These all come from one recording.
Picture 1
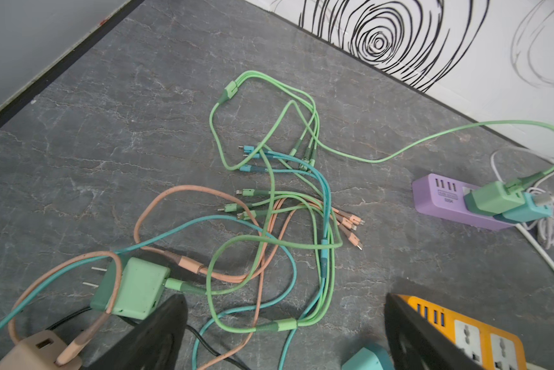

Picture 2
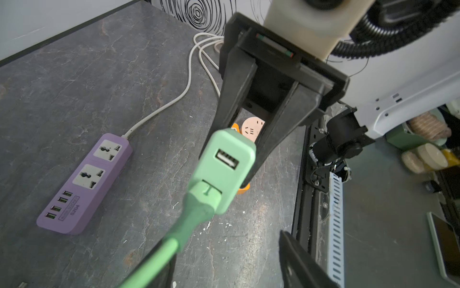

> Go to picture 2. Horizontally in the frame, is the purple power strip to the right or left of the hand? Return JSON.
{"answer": "left"}
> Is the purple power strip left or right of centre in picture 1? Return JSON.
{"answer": "right"}
